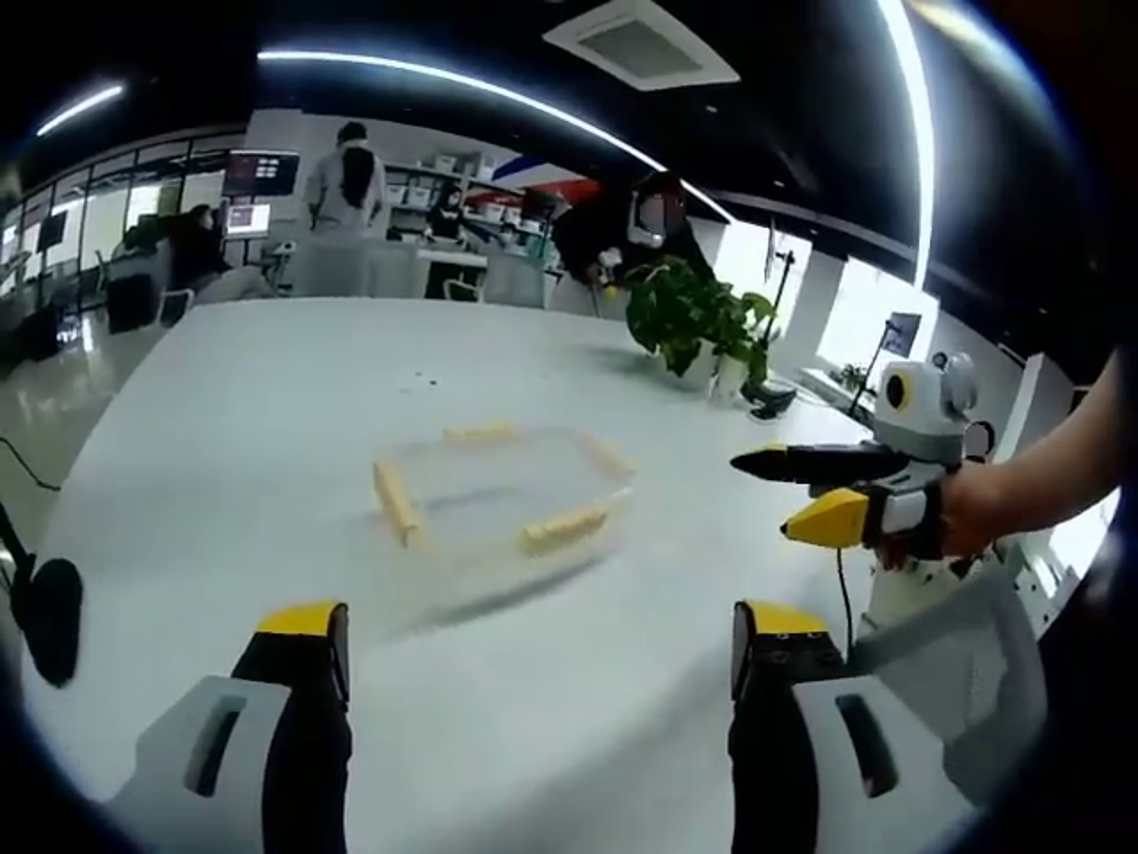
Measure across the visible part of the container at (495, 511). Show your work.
Real span ≈ 13.1 cm
Opposite edges: (487, 427), (528, 591)
Span in pixels = √((528 − 487)² + (591 − 427)²) = 169 px
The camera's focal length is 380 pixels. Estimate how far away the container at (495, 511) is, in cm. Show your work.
Depth = focal length × real span / span in pixels = 380 × 13.1 / 169 = 29.5 cm
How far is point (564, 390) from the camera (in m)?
0.620
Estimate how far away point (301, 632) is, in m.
0.072
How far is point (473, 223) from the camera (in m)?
4.487
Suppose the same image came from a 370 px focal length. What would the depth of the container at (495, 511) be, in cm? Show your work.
Depth = focal length × real span / span in pixels = 370 × 13.1 / 169 = 28.7 cm
